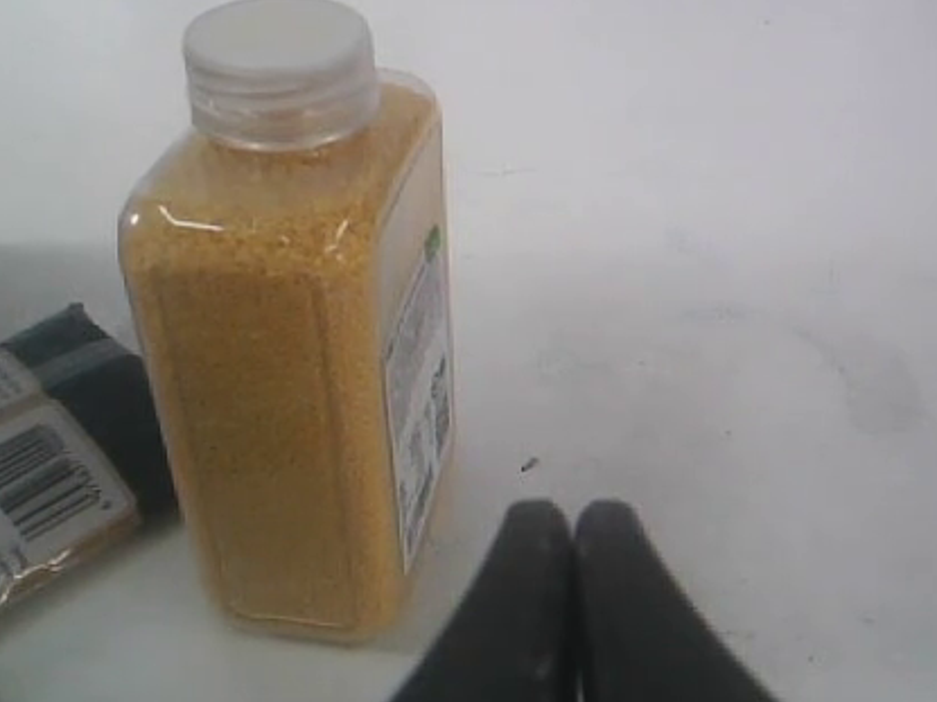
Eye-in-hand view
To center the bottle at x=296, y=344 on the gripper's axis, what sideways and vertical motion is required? Left by 5.6 cm / down by 2.1 cm.
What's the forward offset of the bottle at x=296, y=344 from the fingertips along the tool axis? Around 12.2 cm.
